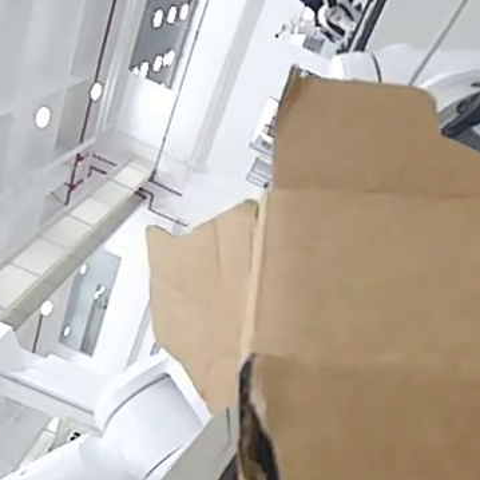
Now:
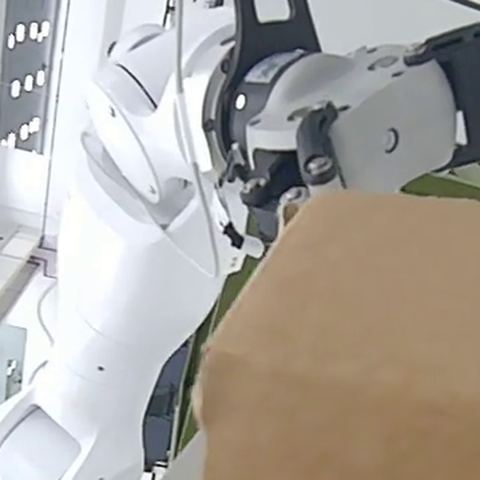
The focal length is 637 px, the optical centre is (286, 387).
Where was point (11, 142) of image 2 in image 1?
[143, 71]
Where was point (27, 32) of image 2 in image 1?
out of view
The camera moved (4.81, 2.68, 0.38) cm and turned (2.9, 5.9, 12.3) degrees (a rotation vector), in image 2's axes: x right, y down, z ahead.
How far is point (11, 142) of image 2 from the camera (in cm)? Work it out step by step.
Match in image 1: (143, 71)
Lens distortion: small
With the camera's turn undone = (143, 71) rotated by (-2.9, -5.9, -12.3) degrees = (14, 145)
Disparity in x = 14 − 11 = 3 px, too small to triangulate
Depth ≈ 594.8 cm
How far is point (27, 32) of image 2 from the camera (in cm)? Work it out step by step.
Match in image 1: out of view, so can't triangulate
Depth ≈ 560.9 cm
